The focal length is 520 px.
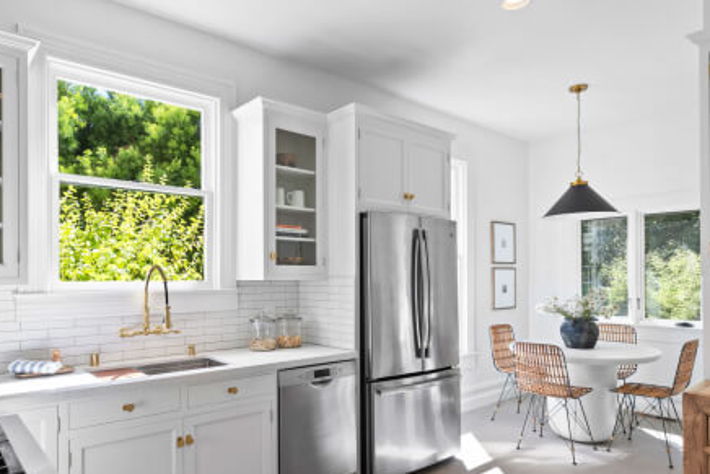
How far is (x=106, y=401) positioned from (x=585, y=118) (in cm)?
508

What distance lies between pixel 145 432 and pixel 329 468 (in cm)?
123

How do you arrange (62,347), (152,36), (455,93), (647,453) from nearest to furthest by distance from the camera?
1. (62,347)
2. (152,36)
3. (647,453)
4. (455,93)

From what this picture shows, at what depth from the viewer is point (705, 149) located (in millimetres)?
2620

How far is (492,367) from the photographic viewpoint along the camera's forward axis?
18.6 feet

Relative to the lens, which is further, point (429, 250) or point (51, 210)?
point (429, 250)

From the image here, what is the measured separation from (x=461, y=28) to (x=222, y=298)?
7.76ft

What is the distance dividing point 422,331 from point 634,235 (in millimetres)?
3084

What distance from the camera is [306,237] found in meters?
3.55

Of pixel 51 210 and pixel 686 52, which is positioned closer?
pixel 51 210

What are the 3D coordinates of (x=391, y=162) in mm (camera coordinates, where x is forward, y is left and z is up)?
(3703, -245, 504)

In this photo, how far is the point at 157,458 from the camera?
240 cm

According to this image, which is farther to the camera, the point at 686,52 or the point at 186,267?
the point at 686,52

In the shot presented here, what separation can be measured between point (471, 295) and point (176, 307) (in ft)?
10.7

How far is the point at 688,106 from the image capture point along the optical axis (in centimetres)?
514

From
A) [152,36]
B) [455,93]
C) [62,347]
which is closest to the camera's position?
[62,347]

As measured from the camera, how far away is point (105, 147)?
310cm

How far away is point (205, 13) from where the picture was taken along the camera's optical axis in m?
3.28

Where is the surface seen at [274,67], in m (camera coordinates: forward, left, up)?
(3.89, 0.59, 1.21)

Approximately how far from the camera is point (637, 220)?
549 cm

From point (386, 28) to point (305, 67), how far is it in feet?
2.56

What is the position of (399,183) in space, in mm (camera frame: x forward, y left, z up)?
(3739, -306, 362)

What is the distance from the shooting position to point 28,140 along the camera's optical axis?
7.98 feet
